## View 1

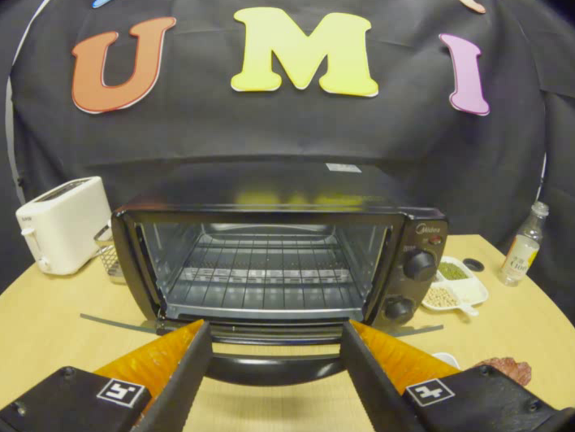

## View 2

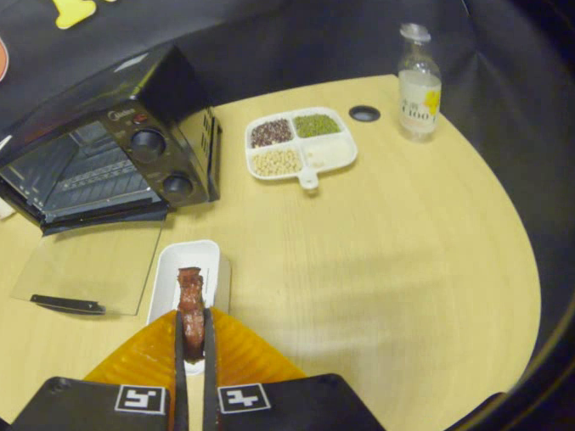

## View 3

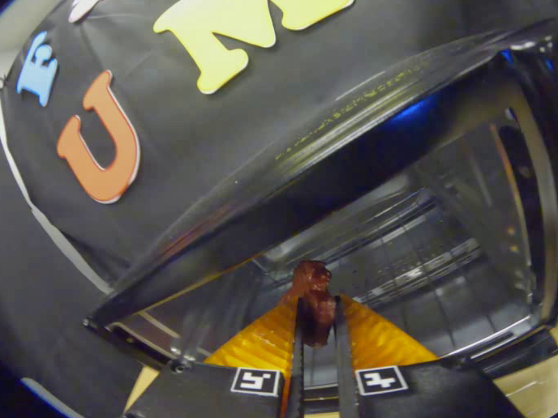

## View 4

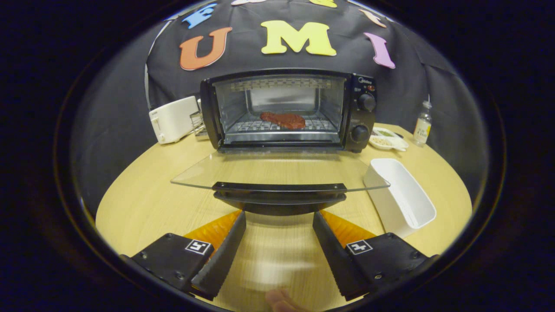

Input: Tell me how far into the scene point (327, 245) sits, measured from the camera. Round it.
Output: 9 cm.
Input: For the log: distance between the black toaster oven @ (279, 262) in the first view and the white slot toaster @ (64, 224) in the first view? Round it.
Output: 41 cm.
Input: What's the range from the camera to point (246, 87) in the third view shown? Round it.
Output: 42 cm.
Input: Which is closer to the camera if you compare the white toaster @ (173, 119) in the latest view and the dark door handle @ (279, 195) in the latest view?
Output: The dark door handle.
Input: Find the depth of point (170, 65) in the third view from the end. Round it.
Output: 29 cm.
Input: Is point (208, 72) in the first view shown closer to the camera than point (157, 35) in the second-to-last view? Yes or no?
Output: No.
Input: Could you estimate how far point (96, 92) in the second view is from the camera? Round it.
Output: 25 cm.
